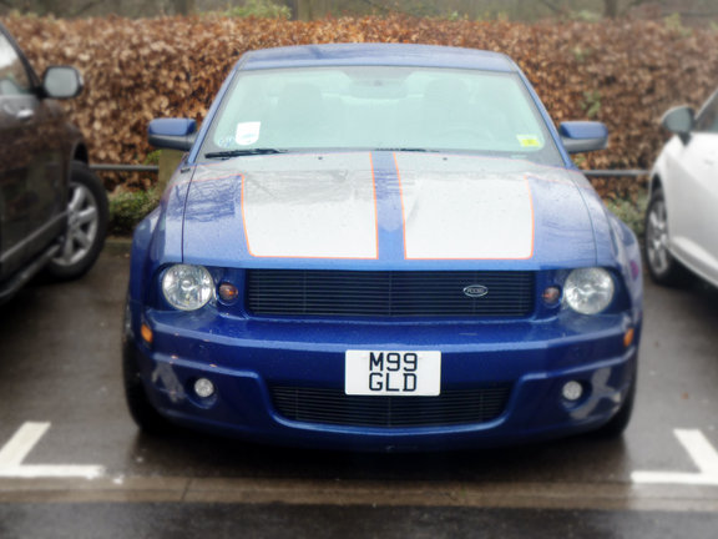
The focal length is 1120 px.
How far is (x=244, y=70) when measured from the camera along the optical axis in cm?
542

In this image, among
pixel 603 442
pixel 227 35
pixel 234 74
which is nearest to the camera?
pixel 603 442

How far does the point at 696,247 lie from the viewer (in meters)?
6.51

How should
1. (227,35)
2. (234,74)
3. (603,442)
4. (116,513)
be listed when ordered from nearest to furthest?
(116,513) → (603,442) → (234,74) → (227,35)

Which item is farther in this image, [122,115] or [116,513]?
[122,115]

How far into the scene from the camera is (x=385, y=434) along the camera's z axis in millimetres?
3798

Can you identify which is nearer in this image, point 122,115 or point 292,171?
point 292,171

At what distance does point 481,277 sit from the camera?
383cm

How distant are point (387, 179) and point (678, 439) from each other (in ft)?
5.28

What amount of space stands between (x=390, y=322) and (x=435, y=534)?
0.71 m

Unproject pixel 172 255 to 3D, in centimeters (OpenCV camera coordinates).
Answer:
(-65, -5, 394)

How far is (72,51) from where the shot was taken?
9.20m

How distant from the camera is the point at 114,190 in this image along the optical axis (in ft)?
30.9

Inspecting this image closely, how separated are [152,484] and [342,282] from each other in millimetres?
1034

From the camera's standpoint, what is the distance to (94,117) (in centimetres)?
930

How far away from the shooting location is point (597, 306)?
3.97 m

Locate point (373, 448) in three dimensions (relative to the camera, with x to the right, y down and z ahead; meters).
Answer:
(0.05, 0.61, 3.86)

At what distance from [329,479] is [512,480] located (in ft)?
2.21

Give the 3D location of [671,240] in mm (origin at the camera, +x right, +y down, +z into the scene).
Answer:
(1957, -184, 7030)

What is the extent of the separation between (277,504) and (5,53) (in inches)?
142

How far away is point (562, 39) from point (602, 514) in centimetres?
643

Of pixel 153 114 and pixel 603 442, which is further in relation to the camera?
pixel 153 114

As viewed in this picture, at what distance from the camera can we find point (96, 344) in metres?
5.95
